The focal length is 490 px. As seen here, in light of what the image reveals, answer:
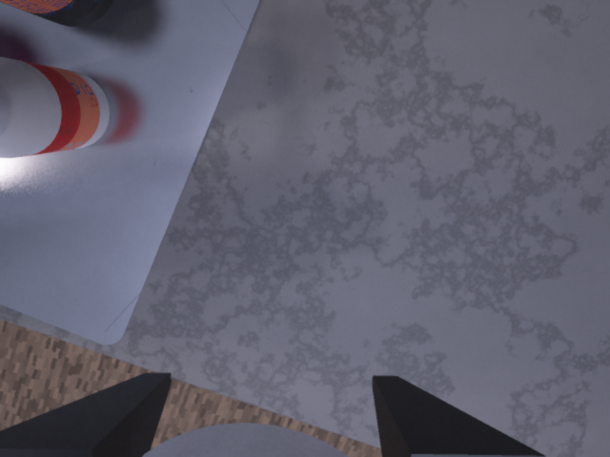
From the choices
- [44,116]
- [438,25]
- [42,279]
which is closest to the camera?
[44,116]

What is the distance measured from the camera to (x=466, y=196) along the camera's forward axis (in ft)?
1.026

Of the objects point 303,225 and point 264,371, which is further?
point 264,371

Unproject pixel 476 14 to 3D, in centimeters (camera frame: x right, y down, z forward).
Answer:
(10.1, -12.6, 28.8)

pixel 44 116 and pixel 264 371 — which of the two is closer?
pixel 44 116

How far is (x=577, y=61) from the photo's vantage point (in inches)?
11.62

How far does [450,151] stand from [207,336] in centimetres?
20.1

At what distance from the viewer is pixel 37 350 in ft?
3.527

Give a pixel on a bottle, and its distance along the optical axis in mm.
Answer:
(48, 109), 223 mm

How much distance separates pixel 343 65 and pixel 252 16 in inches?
2.38

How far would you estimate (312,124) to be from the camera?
30.1 centimetres

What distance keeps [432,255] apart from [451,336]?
2.38 inches

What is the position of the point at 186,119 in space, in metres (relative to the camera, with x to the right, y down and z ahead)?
(-0.072, -0.066, 0.297)

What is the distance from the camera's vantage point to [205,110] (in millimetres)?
296

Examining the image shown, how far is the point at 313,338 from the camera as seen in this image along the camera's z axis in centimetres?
33.3

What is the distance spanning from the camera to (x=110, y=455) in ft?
0.335

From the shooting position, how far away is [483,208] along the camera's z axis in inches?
12.39

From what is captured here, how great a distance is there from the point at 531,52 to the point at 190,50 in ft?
0.670
